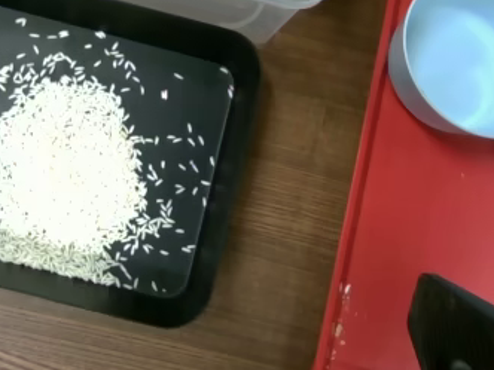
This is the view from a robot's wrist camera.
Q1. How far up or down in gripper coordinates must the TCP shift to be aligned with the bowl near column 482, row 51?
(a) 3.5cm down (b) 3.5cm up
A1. (a) 3.5cm down

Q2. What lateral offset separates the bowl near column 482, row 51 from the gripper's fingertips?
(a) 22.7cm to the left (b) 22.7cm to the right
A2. (b) 22.7cm to the right

